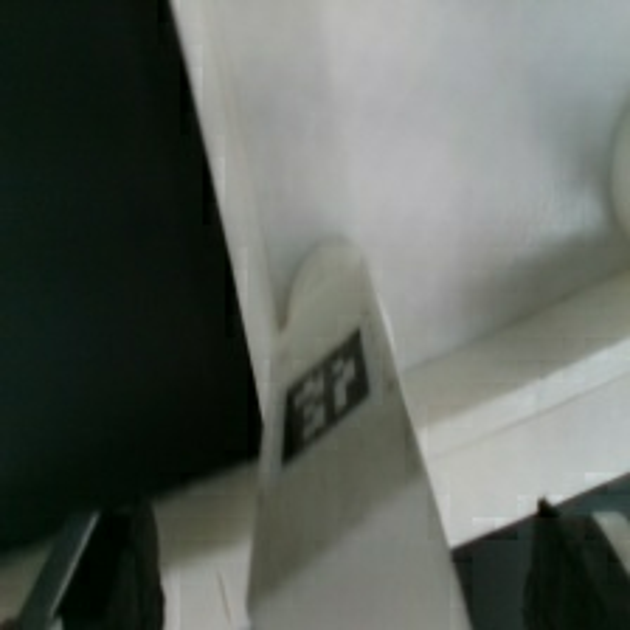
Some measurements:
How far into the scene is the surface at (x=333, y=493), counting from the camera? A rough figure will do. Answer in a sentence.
I'd estimate 0.08 meters.
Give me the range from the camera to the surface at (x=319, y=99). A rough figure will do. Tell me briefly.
Somewhere near 0.14 meters.
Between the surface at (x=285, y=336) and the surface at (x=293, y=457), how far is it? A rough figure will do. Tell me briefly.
Approximately 0.04 meters.
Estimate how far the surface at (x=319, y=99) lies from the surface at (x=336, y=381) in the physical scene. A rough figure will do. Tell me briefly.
Close to 0.06 meters.
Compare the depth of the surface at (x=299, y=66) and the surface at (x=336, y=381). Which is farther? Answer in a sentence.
The surface at (x=299, y=66), it's more distant.
